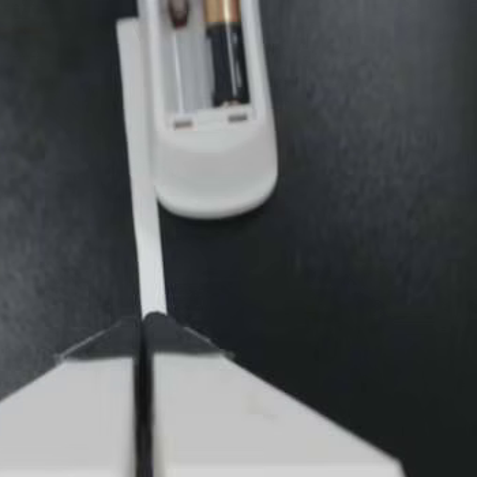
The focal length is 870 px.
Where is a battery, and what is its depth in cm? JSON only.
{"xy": [224, 33], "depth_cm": 32.1}
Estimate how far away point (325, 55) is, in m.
0.340
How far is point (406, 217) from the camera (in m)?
0.324
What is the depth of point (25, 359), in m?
0.326
